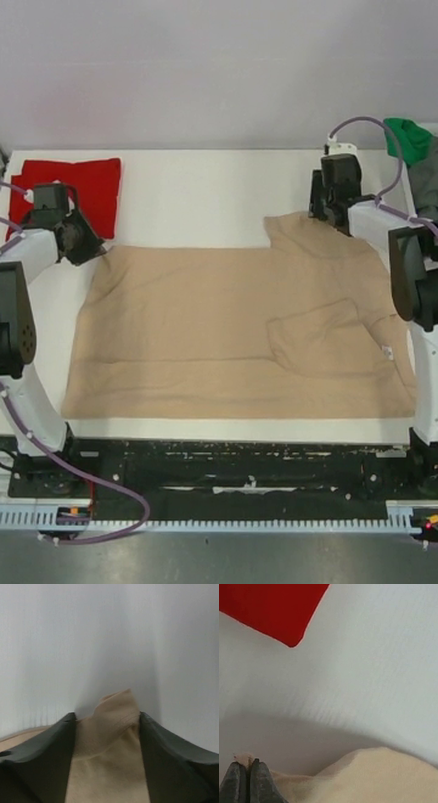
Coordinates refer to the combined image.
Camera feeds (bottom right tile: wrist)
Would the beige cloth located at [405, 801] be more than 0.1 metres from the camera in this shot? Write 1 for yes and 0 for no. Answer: 1
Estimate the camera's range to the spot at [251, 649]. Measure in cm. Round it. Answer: It's about 17 centimetres away.
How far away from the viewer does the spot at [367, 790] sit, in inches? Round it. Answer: It's 9 inches away.
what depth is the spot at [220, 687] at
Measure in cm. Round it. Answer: Maybe 17 centimetres.
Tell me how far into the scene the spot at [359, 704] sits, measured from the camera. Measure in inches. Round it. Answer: Approximately 8 inches.
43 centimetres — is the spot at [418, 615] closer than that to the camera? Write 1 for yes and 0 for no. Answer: 1
